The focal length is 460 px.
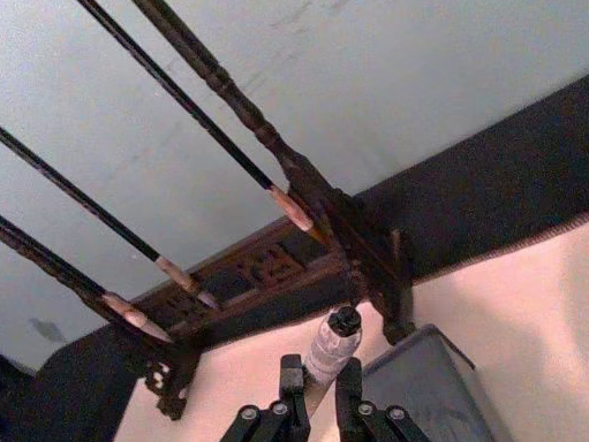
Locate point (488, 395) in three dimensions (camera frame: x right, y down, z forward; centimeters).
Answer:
(10.5, 9.5, 24.2)

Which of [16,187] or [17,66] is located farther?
[16,187]

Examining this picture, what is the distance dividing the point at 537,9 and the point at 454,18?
6.0cm

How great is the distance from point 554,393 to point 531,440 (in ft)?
0.085

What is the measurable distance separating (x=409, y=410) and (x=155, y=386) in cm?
29.1

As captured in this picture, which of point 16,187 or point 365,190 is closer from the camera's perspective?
point 365,190

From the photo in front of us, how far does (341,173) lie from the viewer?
0.474 metres

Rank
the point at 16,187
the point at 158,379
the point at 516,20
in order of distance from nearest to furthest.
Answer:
the point at 516,20, the point at 158,379, the point at 16,187

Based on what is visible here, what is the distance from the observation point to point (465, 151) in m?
0.402

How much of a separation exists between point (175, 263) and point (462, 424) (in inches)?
19.21

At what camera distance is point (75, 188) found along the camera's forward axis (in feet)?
1.022

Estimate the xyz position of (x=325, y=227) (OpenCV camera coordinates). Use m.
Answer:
(0.020, 0.004, 0.291)

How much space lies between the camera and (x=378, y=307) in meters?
0.290

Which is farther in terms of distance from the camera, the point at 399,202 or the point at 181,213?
the point at 181,213

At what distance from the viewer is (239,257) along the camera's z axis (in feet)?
1.113

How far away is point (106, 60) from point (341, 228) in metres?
0.298

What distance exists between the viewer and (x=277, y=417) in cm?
13.6

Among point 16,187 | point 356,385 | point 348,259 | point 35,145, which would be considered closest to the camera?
point 356,385

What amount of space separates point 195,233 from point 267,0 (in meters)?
0.302

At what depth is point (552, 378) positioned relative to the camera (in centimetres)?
22.6

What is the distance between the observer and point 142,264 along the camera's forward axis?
0.639m

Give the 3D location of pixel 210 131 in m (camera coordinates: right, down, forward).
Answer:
(-0.047, -0.050, 0.258)

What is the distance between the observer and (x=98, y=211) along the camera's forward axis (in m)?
0.319
